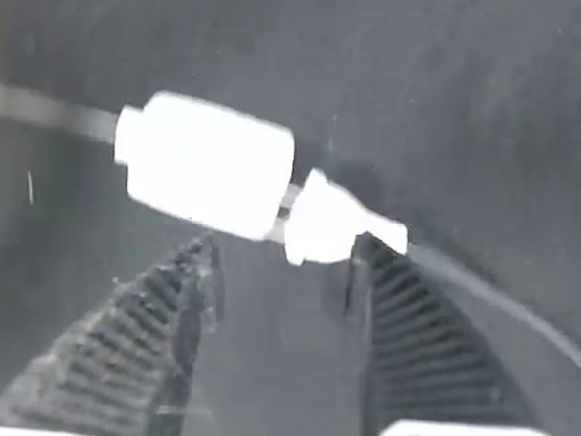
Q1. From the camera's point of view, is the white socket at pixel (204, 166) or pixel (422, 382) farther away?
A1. the white socket at pixel (204, 166)

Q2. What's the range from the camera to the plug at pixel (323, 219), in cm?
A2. approximately 21.0 centimeters

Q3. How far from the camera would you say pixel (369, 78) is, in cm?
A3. approximately 18.9 centimeters

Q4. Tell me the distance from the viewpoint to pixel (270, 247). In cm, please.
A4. approximately 21.8 centimeters

